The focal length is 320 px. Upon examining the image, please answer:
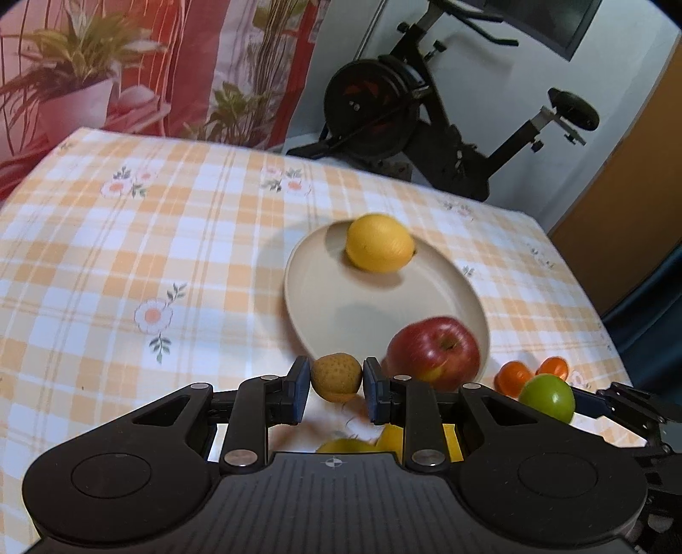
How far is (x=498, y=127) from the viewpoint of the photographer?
45.12 inches

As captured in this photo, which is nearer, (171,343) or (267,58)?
(171,343)

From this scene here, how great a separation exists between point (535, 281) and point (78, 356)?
55.4 cm

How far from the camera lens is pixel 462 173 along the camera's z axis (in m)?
1.124

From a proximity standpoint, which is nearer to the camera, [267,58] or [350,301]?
[350,301]

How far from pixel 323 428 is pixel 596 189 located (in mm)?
896

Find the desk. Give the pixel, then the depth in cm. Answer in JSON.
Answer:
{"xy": [128, 239], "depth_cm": 24.7}

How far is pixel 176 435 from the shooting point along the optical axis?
6.3 cm

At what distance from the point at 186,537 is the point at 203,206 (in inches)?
12.37

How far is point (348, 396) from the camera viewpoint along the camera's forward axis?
5.68 inches

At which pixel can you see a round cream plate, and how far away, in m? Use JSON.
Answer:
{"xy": [316, 298], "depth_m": 0.268}

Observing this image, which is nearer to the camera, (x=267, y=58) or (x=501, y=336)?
(x=501, y=336)

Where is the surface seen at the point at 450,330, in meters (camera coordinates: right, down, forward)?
(0.083, 0.029, 0.215)

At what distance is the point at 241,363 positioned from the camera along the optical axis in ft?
0.713

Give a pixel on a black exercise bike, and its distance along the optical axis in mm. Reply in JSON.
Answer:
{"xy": [426, 107], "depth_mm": 1080}

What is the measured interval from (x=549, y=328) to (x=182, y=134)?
2.586 feet

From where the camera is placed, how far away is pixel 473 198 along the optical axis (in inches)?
46.22

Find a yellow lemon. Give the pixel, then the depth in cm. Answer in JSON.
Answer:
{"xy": [378, 248], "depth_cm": 27.4}

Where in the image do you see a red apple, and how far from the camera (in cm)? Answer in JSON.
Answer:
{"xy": [433, 347], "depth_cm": 20.3}

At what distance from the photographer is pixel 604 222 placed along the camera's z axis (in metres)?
0.625

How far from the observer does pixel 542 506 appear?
0.038 m

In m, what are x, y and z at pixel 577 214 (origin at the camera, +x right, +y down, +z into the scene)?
(0.677, -0.207, 0.677)
